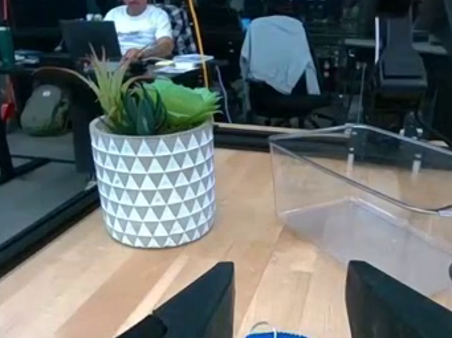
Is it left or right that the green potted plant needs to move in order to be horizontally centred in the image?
Right
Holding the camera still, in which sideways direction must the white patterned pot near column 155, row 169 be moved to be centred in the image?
Right
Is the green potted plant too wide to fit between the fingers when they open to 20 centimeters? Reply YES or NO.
NO
